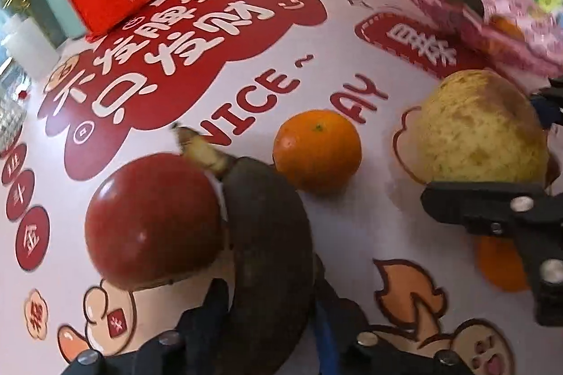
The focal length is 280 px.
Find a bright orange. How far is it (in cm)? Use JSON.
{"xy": [316, 146], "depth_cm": 12.3}
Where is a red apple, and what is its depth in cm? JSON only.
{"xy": [154, 227], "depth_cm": 9.9}
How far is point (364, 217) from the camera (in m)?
0.14
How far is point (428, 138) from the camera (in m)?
0.10
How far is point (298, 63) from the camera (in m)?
0.19
